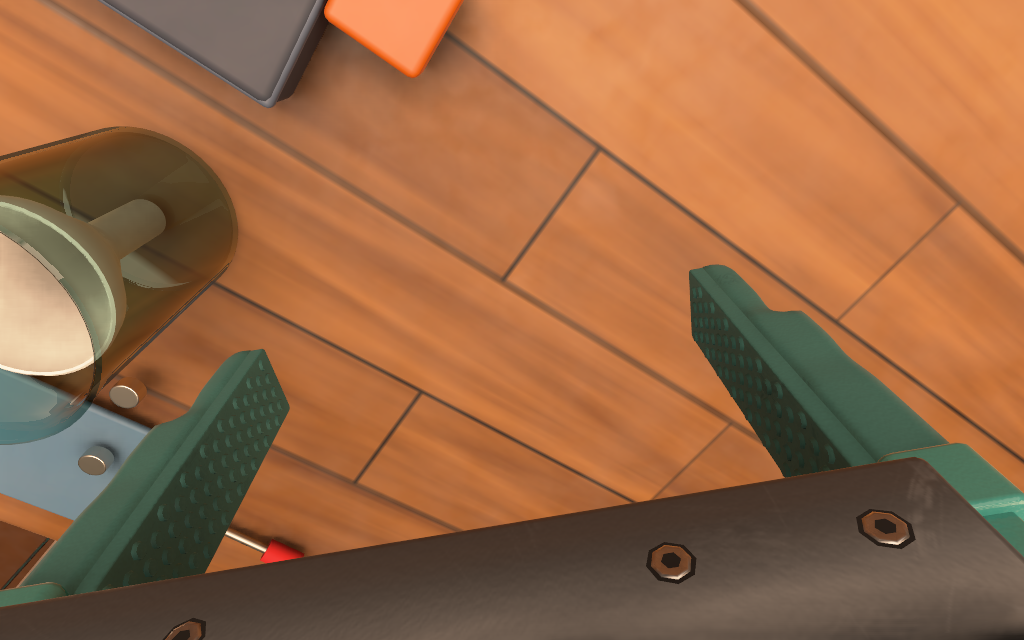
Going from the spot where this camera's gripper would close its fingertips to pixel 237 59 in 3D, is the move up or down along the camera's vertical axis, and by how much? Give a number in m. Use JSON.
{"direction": "up", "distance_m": 0.114}

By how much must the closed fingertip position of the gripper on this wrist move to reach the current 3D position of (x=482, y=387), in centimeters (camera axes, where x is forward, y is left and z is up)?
(20.8, 1.0, -3.7)

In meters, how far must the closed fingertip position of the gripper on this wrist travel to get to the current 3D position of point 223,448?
0.07

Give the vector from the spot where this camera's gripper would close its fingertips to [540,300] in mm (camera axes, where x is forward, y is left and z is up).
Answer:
(182, -25, 17)

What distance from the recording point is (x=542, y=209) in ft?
1.02

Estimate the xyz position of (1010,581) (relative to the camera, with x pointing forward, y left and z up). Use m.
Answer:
(0.049, -0.042, -0.022)

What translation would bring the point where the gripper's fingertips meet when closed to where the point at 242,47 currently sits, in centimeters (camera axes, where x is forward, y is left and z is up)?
(8.5, 10.3, 11.8)

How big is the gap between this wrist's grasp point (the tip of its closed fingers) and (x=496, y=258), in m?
0.17

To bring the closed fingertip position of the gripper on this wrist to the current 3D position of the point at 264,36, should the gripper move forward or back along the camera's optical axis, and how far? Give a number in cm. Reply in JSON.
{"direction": "forward", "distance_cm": 8.4}

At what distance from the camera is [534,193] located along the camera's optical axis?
12.04 inches

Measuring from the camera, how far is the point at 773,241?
32.4cm

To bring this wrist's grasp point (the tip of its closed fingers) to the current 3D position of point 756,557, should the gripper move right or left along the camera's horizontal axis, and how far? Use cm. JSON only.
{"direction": "right", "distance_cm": 3.2}

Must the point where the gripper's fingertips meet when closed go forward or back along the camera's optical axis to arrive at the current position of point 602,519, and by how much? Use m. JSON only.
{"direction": "back", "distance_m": 0.090}

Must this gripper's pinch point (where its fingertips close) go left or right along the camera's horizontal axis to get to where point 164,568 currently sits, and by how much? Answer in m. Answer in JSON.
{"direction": "left", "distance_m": 0.052}

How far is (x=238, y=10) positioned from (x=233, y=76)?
0.03 m

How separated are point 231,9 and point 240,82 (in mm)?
27

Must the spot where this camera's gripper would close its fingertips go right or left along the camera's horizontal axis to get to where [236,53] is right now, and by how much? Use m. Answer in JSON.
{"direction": "left", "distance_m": 0.106}

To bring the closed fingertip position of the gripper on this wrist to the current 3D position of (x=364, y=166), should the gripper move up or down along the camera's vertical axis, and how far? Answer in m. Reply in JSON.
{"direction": "up", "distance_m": 0.085}

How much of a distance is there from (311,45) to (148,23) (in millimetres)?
62

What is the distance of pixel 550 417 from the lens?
0.37m
